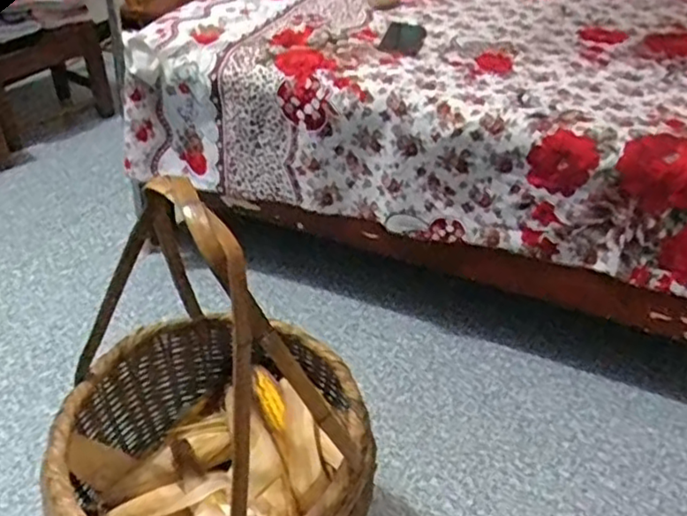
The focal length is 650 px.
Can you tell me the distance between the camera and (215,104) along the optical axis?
1.225 metres

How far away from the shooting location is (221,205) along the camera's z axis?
1.351 meters

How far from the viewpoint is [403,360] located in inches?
49.40

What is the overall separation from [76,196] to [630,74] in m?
1.307

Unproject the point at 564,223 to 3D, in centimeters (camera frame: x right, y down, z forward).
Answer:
(36.4, -5.6, 107.6)

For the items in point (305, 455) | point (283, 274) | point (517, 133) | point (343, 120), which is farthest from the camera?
point (283, 274)

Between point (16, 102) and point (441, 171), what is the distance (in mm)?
1509

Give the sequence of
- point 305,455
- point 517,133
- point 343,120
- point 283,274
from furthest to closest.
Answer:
point 283,274
point 343,120
point 517,133
point 305,455

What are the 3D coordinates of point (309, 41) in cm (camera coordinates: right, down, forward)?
(-6.4, -40.8, 123.5)

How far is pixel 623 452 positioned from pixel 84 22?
1700 millimetres

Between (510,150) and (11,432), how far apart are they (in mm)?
948

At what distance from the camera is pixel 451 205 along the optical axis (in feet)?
3.758

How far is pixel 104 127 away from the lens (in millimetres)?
1944

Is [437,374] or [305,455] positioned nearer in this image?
[305,455]

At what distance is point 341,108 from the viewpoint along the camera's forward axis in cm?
112.5

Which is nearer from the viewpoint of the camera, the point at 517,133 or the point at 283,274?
the point at 517,133

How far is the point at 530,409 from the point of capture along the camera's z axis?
117.2cm

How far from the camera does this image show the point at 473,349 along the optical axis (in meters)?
1.286

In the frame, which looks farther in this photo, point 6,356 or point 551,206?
point 6,356

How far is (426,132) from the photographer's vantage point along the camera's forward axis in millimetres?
1084

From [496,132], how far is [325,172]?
32.3 centimetres

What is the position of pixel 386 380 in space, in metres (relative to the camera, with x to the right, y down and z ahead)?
(0.080, 0.228, 1.217)

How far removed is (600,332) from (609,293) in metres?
0.104
